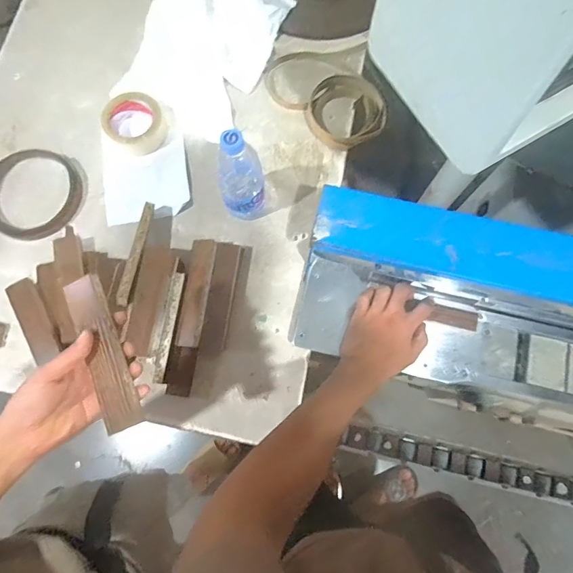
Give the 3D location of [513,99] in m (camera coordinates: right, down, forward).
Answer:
(0.189, -0.155, 0.342)

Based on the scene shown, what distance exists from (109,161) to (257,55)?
346 mm

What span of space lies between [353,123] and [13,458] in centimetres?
71.7

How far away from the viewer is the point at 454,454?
612 millimetres

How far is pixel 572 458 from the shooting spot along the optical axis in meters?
1.492

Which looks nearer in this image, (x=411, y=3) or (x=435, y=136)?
(x=411, y=3)

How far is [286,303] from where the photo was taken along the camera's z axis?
0.683 metres

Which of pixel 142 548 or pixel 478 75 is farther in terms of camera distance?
pixel 142 548

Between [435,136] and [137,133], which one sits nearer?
[435,136]

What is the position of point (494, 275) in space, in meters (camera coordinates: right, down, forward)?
(0.294, -0.016, 0.583)

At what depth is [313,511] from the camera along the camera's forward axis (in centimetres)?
81.3

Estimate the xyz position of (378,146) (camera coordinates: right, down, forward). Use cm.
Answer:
(34.4, -52.1, 153.0)

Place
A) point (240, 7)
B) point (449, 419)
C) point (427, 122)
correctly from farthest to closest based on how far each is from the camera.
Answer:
1. point (449, 419)
2. point (240, 7)
3. point (427, 122)

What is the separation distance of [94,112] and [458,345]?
0.745 m

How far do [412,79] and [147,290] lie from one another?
46.3cm

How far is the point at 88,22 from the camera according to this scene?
80.5 centimetres

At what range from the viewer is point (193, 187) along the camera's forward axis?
736mm

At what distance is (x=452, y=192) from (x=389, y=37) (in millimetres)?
415

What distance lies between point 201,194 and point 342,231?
0.287 meters

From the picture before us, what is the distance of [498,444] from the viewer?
1570 millimetres

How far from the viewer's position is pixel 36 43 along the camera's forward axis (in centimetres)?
79.9

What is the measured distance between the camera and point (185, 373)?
64.2 cm

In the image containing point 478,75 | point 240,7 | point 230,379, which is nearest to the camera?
point 478,75
